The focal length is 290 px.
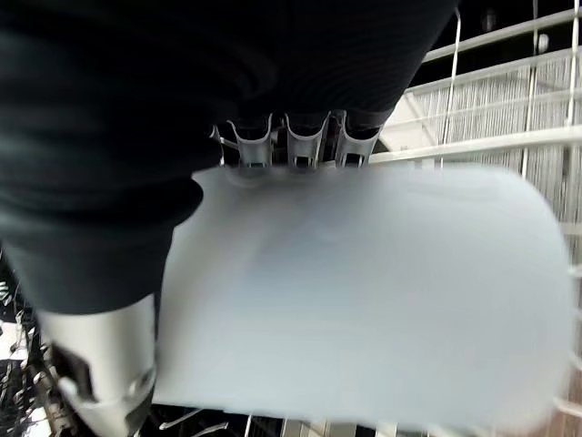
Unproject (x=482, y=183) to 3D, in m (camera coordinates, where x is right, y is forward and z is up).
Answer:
(0.072, 0.101, 0.017)

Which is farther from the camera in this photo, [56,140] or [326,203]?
[326,203]

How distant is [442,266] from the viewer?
0.090 metres

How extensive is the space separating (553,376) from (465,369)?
0.088 ft

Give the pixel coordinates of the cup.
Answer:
(364,291)

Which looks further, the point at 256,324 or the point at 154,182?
the point at 256,324

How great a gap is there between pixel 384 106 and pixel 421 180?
0.035 meters

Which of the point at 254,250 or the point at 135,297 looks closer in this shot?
the point at 135,297

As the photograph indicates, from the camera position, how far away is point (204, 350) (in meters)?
0.091

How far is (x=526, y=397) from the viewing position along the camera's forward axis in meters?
0.088

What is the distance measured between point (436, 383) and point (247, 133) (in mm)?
112

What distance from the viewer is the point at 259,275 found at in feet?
0.300

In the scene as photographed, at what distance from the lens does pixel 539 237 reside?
0.302ft

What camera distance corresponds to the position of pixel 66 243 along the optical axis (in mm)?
53

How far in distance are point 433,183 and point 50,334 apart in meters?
0.120

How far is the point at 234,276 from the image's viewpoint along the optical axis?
0.301 feet

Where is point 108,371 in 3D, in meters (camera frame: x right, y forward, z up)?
(-0.044, 0.075, -0.036)

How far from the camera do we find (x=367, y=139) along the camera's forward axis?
0.362ft
